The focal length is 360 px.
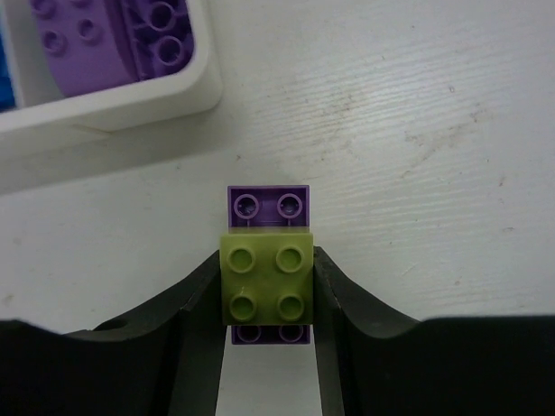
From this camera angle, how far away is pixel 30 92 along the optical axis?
15.8 centimetres

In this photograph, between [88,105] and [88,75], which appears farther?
[88,75]

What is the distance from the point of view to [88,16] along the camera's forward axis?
145mm

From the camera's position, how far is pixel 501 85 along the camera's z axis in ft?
0.57

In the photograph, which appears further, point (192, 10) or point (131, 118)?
point (131, 118)

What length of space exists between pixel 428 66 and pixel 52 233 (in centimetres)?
22.1

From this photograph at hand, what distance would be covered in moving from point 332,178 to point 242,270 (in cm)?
8.6

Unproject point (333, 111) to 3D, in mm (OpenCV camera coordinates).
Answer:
(29, -49, 182)

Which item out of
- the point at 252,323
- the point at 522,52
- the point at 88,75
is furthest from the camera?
the point at 522,52

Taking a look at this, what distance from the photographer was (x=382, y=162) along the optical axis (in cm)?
18.1

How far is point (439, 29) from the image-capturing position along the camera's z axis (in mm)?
175

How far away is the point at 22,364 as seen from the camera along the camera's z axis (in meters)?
0.04

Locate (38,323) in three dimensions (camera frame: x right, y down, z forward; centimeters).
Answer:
(-13.7, 6.6, 20.5)

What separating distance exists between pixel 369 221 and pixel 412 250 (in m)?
0.03

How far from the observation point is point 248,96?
186 mm

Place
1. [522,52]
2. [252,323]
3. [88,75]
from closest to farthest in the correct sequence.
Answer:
[252,323] → [88,75] → [522,52]

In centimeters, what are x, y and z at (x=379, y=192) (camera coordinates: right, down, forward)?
(5.2, -0.8, 18.2)

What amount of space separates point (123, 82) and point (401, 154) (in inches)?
5.30

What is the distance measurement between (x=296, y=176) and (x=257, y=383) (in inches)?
4.48

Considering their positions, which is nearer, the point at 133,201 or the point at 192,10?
the point at 192,10

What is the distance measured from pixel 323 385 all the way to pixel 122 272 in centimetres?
14.1

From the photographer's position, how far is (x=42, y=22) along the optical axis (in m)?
0.15

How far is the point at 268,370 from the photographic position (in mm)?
192
